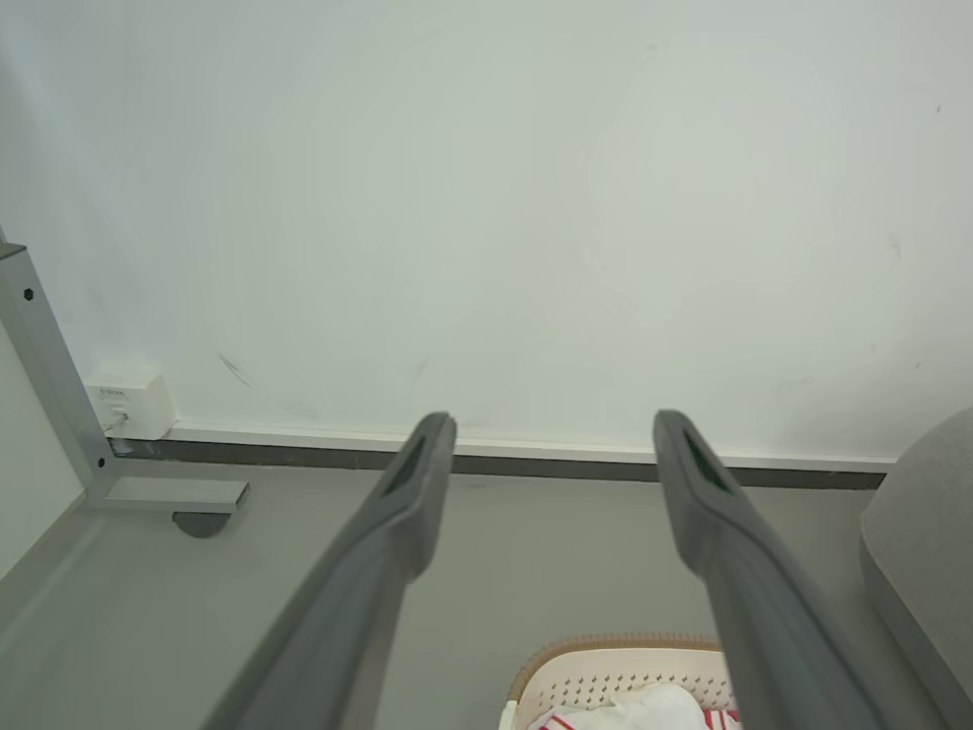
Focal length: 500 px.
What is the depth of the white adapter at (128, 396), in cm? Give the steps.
Physical span ~ 10.6 cm
Edge pixels: (118, 370), (146, 439)
Span in the image = sqrt((146 - 118)**2 + (439 - 370)**2) = 74 px
Depth = focal length * physical span / span in the image = 500 * 10.6 / 74 = 71.6 cm
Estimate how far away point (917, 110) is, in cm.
57.3
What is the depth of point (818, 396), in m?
0.79
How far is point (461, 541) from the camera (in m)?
0.71
